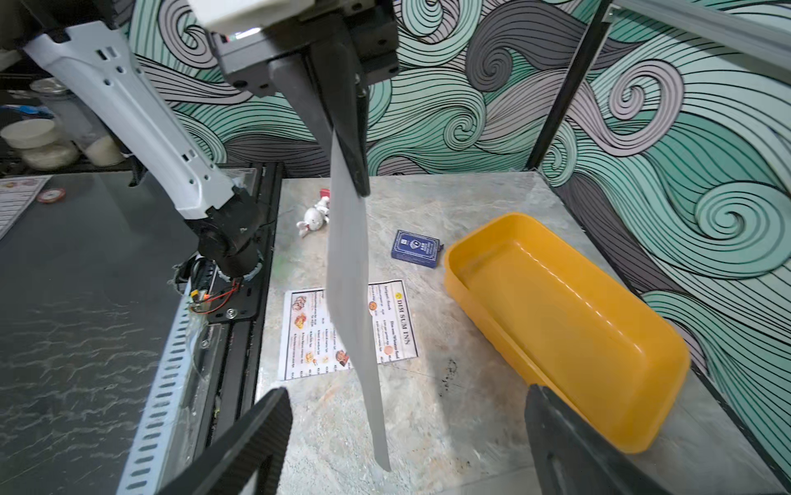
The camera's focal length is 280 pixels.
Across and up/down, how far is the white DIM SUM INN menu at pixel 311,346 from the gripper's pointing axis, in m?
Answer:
0.145 m left and 0.237 m down
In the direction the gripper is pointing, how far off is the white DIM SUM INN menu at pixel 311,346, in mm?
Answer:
approx. 258 mm
